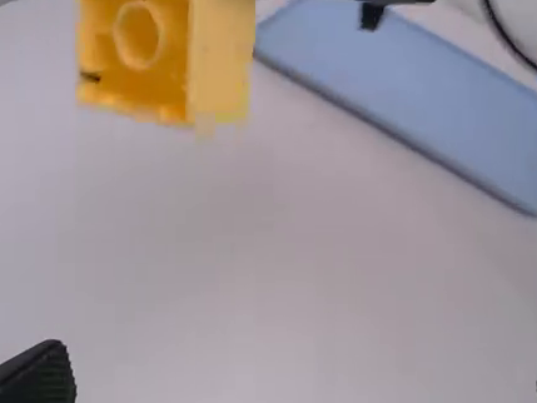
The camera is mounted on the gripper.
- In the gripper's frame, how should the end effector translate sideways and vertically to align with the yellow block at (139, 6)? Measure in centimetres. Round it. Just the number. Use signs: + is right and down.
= -3, -6
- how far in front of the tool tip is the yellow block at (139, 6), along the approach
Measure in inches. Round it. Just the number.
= 1
